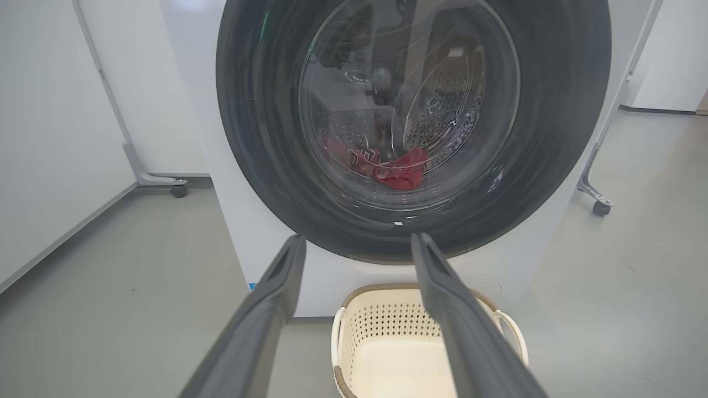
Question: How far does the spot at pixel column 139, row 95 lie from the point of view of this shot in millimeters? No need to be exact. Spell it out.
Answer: Nine hundred three millimetres

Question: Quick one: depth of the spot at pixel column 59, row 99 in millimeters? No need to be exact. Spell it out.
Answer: Seven hundred twenty-one millimetres

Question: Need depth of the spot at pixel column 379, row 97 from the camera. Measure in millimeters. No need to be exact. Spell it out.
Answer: Four hundred two millimetres

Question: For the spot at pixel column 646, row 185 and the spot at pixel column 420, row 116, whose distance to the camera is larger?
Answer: The spot at pixel column 646, row 185

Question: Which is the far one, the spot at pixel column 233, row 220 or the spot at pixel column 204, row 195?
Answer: The spot at pixel column 204, row 195

